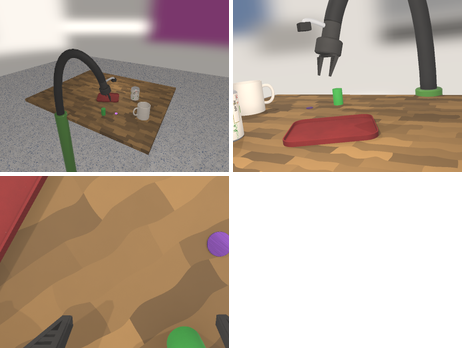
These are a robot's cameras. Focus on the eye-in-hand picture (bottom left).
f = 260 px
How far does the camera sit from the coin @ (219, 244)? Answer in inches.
Approx. 8.9 inches.

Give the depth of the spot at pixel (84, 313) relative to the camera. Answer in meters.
Approx. 0.251 meters.

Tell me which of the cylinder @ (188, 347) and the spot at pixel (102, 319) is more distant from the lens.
The spot at pixel (102, 319).

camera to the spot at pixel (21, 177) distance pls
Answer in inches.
Approx. 9.4 inches.

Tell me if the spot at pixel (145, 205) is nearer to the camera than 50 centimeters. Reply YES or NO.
YES.

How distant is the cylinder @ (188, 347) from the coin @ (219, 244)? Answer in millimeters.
Approx. 92 millimeters.

